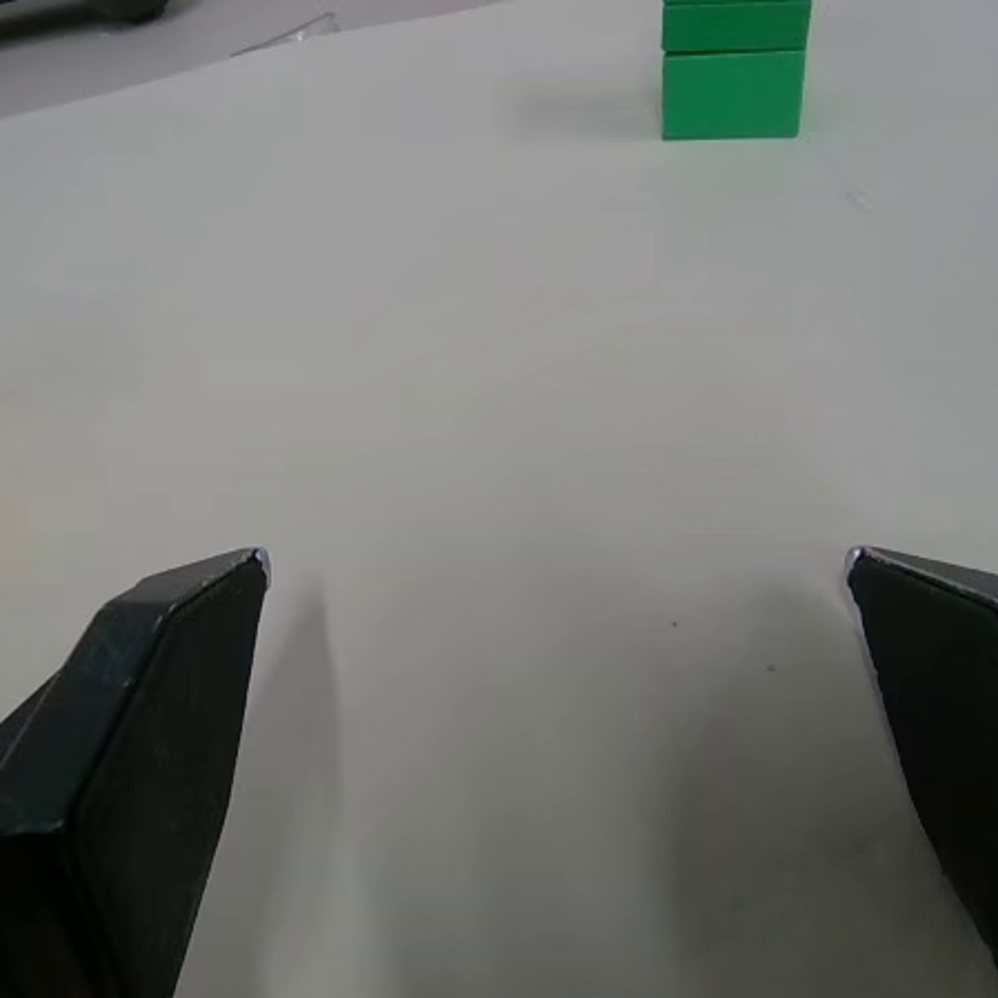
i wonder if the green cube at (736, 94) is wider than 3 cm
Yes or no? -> No
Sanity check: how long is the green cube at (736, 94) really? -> About 3 cm
